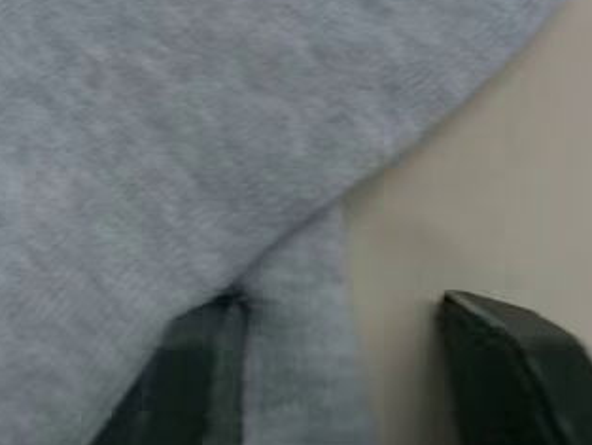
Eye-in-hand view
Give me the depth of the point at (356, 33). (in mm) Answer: 98 mm.
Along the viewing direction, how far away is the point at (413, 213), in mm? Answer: 99 mm.
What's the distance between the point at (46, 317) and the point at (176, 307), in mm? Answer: 15 mm.
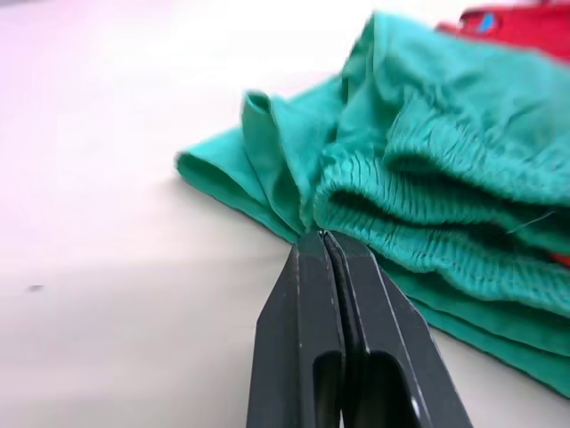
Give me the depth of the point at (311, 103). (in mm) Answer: 159 mm.
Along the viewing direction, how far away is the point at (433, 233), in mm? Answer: 108 mm.
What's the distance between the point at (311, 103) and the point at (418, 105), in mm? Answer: 50 mm.
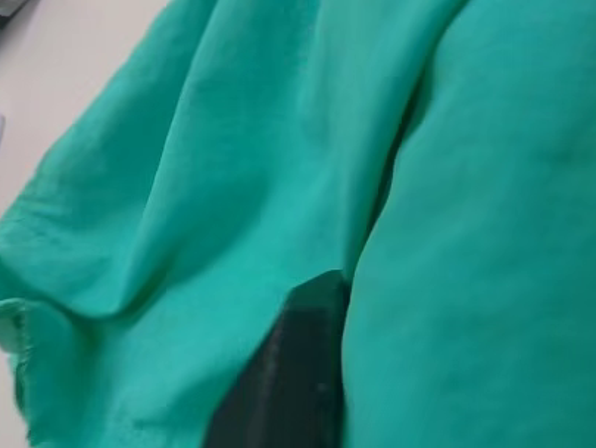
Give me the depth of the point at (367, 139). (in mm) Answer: 80 mm.
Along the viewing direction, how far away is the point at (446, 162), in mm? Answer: 61 mm.
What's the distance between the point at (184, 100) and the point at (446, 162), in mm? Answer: 79 mm.
